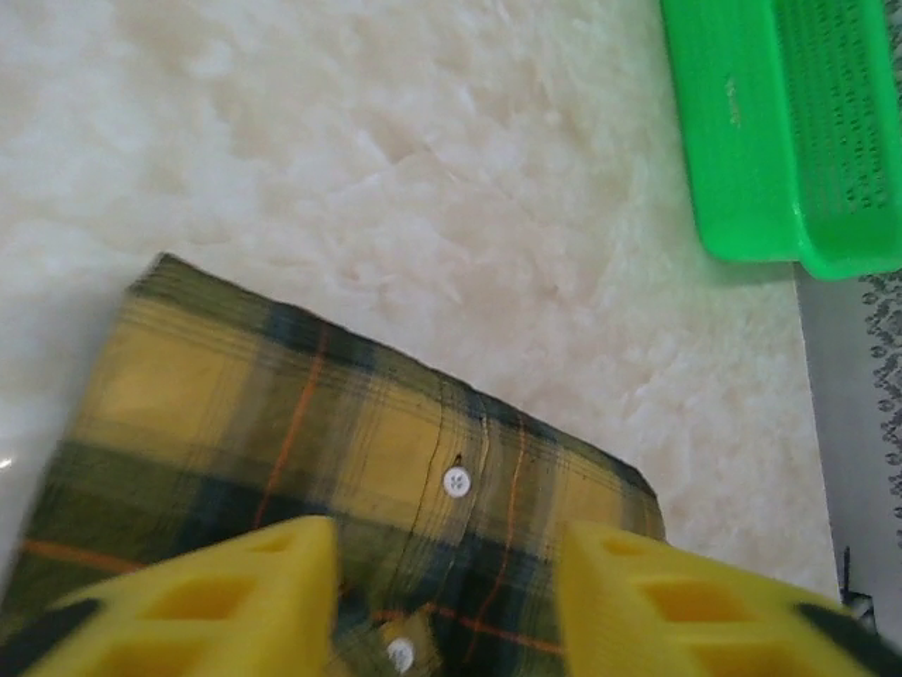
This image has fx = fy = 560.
**If the plaid shirt near 236,412 were pushed a little toward the right edge of the frame, would it get farther from the centre?**
no

**A person stands in front of the camera, facing it. Which of their hands, right or left, is nearer to the plaid shirt near 236,412?**
right

